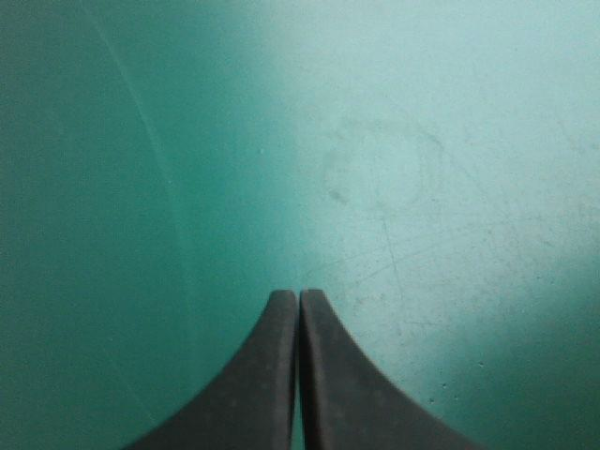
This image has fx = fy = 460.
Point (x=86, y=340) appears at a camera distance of 328 millimeters.
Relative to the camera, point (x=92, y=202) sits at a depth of 356 millimeters.
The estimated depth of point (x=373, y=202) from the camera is 346 millimeters.
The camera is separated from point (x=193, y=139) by 366 millimeters.
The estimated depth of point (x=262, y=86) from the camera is 376 millimeters.
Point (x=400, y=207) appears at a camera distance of 344 millimeters.
